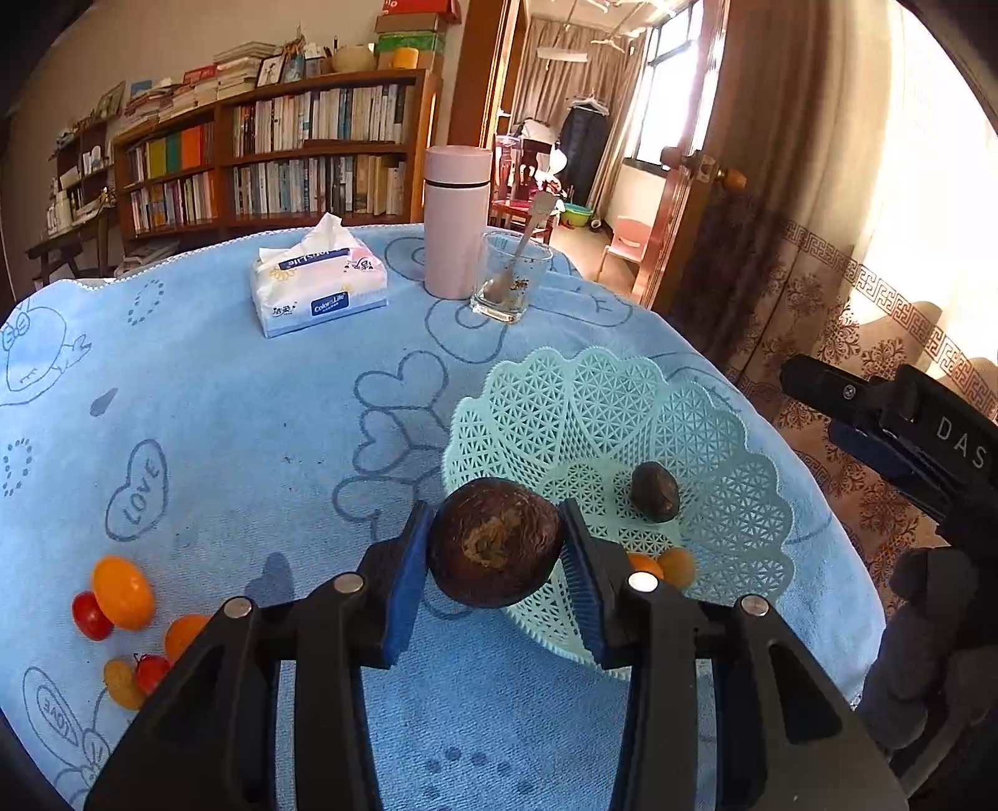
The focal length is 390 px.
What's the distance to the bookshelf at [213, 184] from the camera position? around 102.4 centimetres
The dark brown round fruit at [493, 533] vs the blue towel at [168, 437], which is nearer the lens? the dark brown round fruit
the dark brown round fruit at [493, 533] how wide around 3.8 centimetres
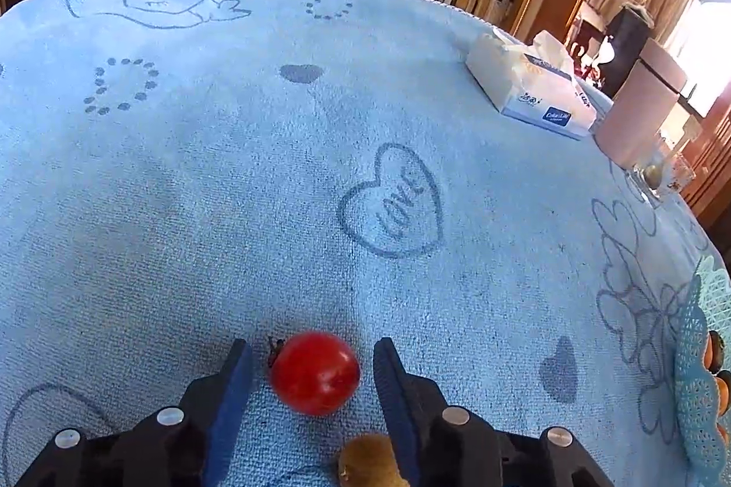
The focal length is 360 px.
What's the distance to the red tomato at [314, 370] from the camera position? around 10.6 centimetres
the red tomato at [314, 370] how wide around 2.7 centimetres
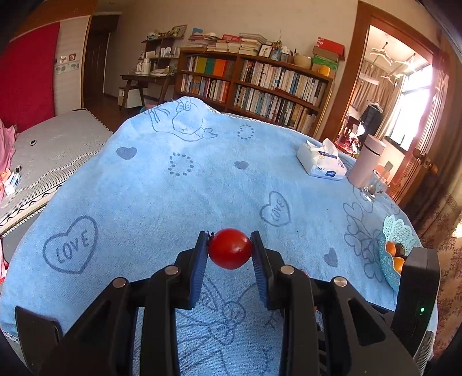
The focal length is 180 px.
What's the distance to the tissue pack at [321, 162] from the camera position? around 39.5 centimetres
